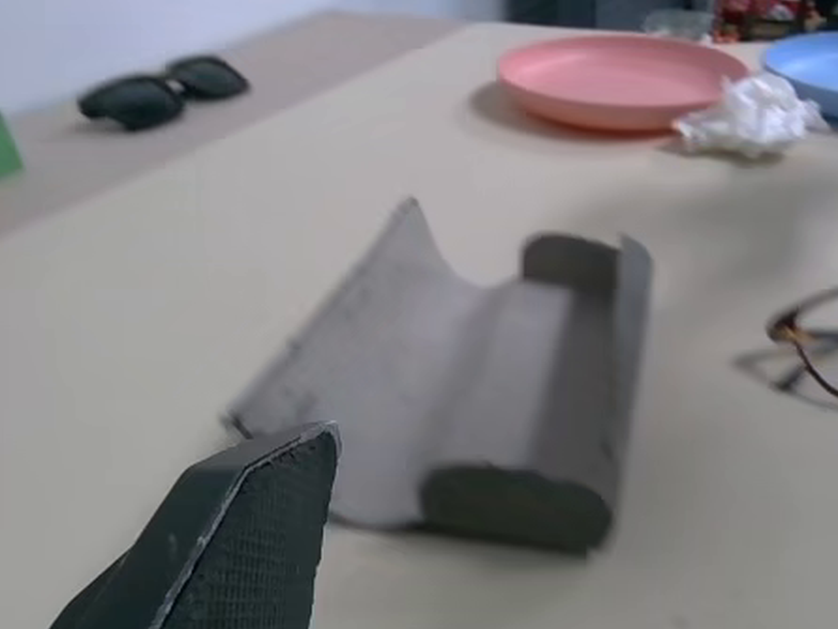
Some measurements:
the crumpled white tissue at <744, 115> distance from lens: 47 cm.
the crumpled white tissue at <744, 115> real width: 5 cm.
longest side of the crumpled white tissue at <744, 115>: 8 cm.
